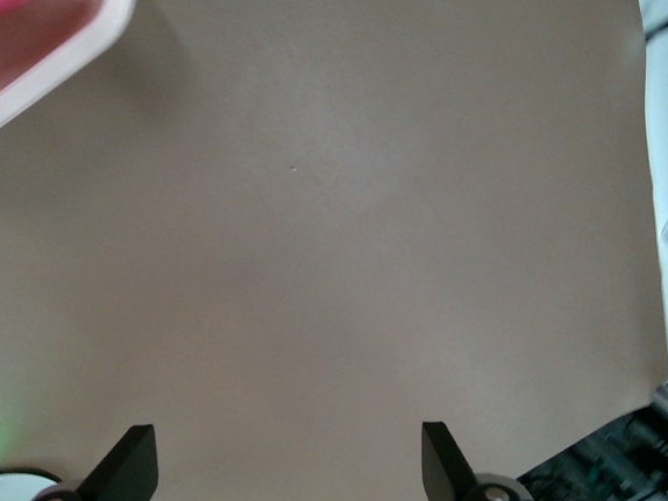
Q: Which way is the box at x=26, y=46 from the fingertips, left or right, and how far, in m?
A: 0.240 meters to the left
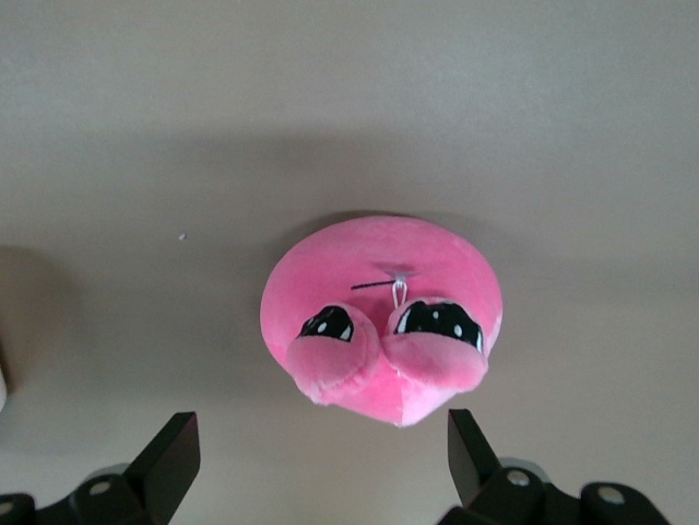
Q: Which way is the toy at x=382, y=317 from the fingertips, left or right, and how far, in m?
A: 0.030 meters to the right
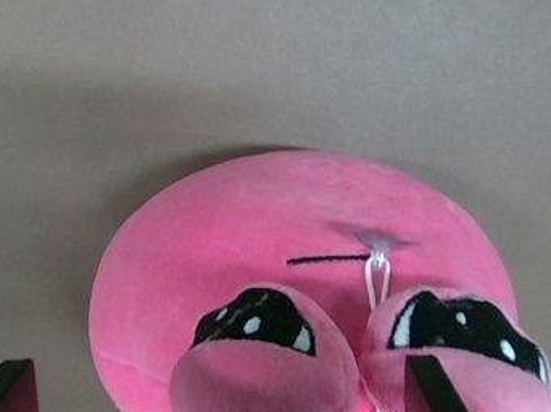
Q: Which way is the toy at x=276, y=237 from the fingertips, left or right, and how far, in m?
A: 0.016 meters to the right
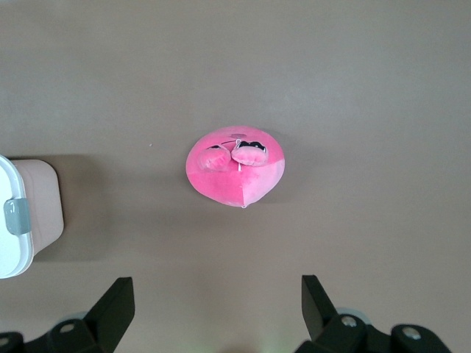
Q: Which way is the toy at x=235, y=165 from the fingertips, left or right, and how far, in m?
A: 0.012 meters to the right
